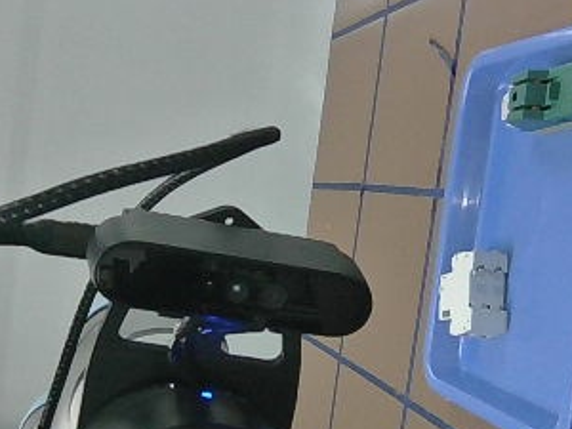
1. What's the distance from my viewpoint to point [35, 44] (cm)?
213 centimetres
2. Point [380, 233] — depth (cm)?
114 centimetres
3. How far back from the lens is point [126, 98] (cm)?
219 centimetres
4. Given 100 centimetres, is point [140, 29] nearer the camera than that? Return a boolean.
false
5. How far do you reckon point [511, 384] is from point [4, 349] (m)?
1.63 metres
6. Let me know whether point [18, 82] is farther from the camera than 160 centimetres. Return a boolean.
true
